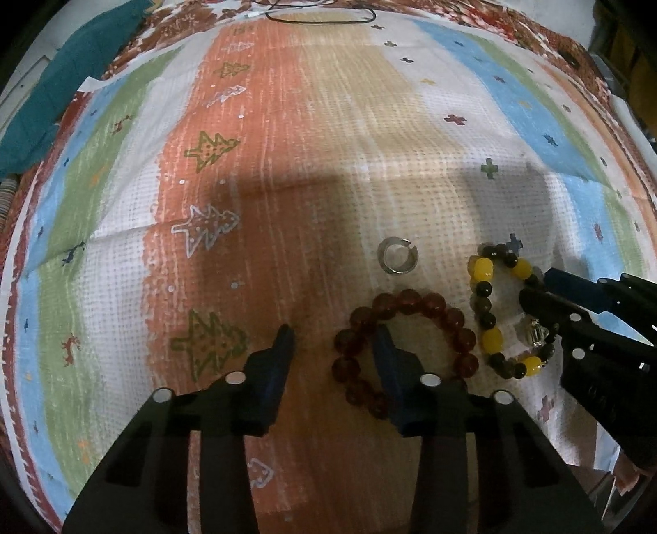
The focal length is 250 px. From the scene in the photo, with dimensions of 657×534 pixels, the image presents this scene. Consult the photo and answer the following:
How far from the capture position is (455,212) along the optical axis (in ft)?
0.460

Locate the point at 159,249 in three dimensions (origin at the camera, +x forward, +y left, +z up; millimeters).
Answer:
(127, 106, 13)

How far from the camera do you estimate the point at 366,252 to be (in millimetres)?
133

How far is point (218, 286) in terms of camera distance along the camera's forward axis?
12.3 centimetres

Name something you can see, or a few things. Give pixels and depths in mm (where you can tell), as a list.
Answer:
- teal cloth (61, 90)
- dark red bead bracelet (405, 349)
- small silver ring (397, 255)
- black cable (320, 22)
- colourful striped cloth (287, 143): 154 mm

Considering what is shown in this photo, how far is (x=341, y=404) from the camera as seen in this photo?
0.107 metres

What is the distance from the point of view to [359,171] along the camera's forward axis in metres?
0.147

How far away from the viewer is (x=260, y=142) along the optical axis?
15.4 cm

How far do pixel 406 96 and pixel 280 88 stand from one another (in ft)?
0.359

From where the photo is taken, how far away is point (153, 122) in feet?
0.550

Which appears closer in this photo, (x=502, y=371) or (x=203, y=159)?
(x=502, y=371)

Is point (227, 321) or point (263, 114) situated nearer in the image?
point (227, 321)

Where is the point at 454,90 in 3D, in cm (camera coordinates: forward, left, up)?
(18.4, -12.2, 18.2)

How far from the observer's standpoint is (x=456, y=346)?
11.8cm

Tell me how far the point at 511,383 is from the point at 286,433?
0.420 feet

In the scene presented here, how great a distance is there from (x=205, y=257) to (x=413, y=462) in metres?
0.158

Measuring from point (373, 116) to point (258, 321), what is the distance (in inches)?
6.43

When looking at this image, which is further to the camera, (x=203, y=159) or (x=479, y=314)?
(x=203, y=159)
